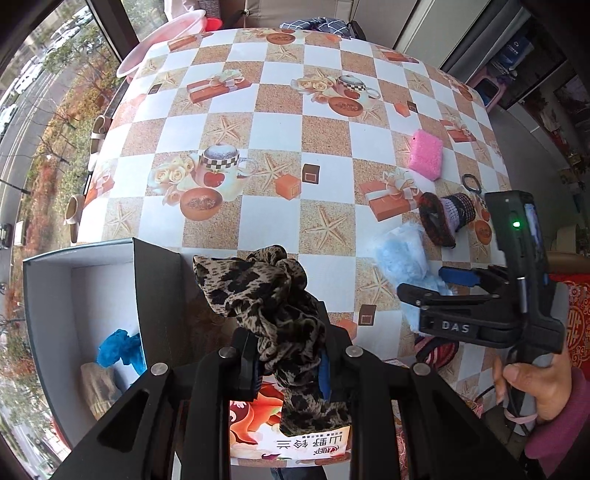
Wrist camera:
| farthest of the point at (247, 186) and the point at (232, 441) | the point at (247, 186) |
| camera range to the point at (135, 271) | 13.6 centimeters |
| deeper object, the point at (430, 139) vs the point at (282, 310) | the point at (430, 139) |
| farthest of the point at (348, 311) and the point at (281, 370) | the point at (348, 311) |
